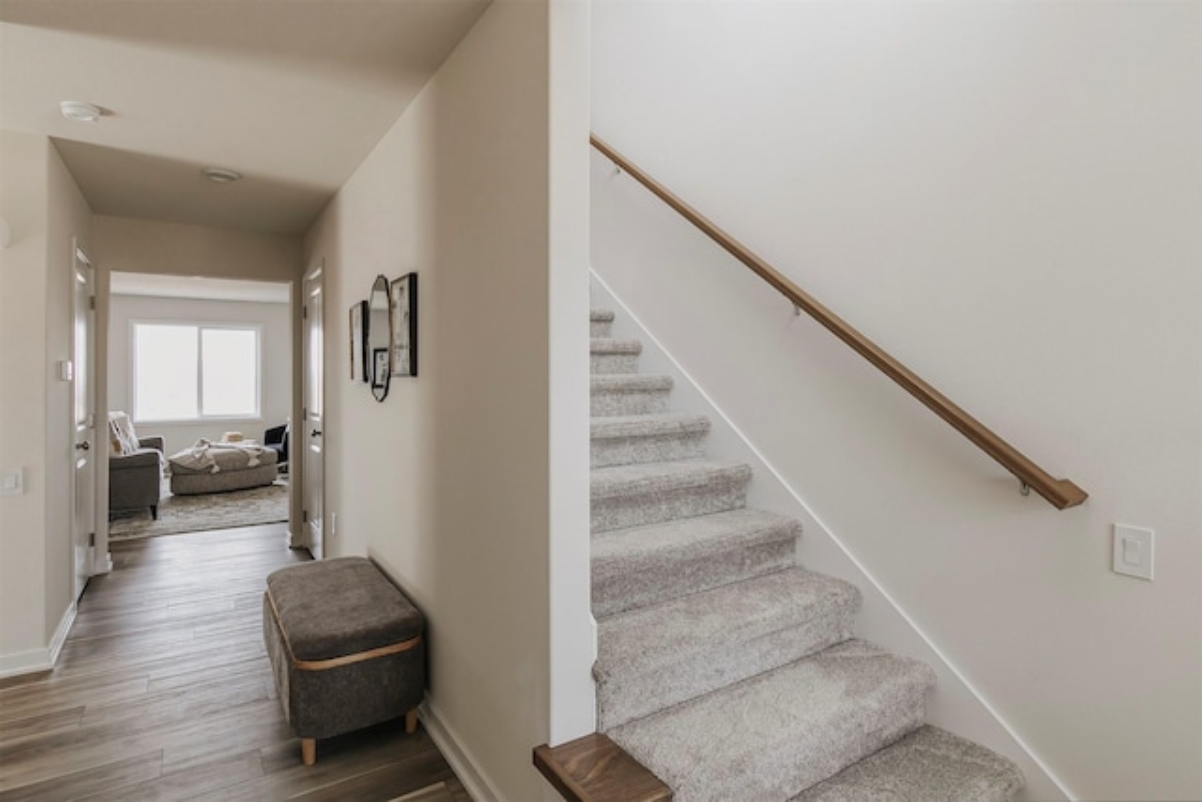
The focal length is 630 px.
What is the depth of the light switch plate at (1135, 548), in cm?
152.5
